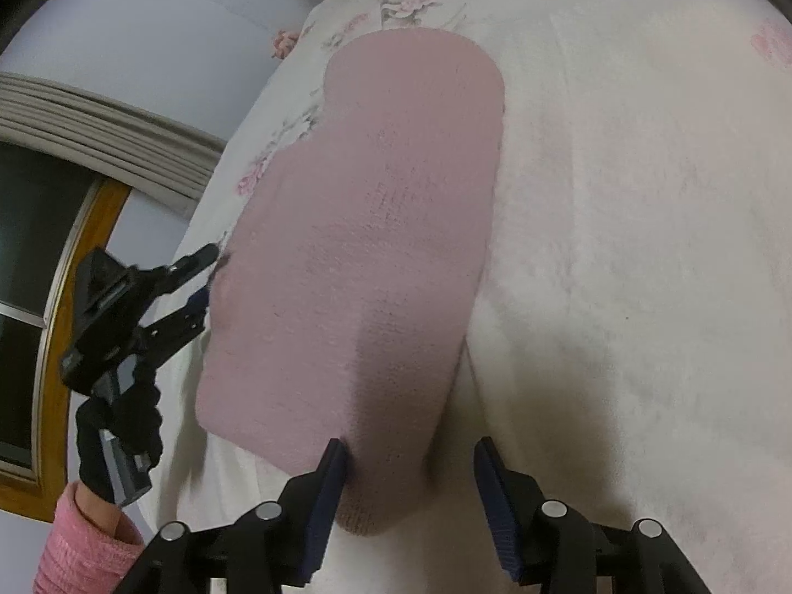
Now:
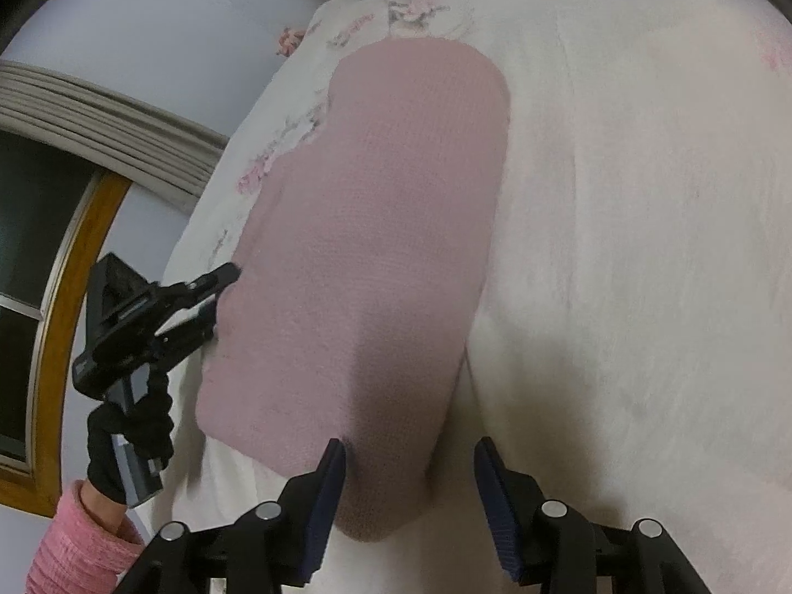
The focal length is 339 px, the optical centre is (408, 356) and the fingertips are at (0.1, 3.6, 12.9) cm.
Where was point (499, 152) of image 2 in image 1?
[495, 142]
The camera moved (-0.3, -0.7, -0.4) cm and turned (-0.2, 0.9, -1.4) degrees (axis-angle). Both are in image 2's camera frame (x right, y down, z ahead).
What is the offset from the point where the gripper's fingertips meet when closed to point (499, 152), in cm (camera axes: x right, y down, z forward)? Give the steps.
Same point in image 1: (495, 142)
Lens distortion: too large to triangulate
Estimated depth ≈ 15.6 cm
Right of the camera ≈ 5.0 cm
Down from the camera ≈ -11.2 cm
Offset = (right, down, depth) − fingertips = (5.0, -11.2, 15.6) − (0.1, 3.6, 12.9) = (4.9, -14.8, 2.7) cm
Between the fingers? no
